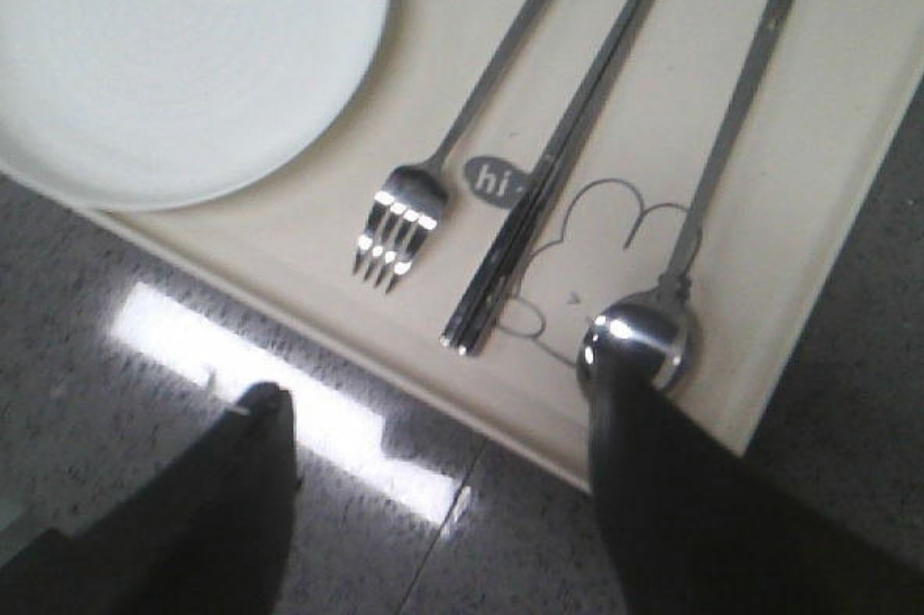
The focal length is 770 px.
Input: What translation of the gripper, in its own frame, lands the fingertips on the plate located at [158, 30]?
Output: 11.3 cm to the left, 3.4 cm up and 21.5 cm forward to get there.
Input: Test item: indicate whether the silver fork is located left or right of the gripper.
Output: Left, as far as I can tell.
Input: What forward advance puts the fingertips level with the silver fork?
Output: Approximately 16.3 cm.
